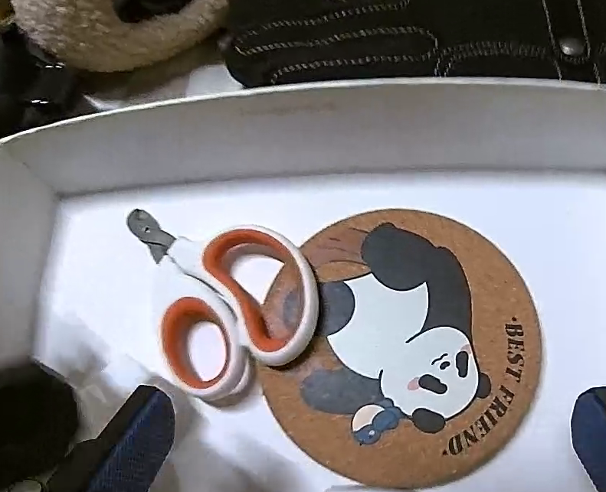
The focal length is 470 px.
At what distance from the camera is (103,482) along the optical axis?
0.076 m

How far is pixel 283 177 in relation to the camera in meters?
0.212

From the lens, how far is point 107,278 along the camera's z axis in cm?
21.1

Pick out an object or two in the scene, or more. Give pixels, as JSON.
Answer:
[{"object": "white box", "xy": [325, 136]}]

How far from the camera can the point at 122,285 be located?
0.682 ft
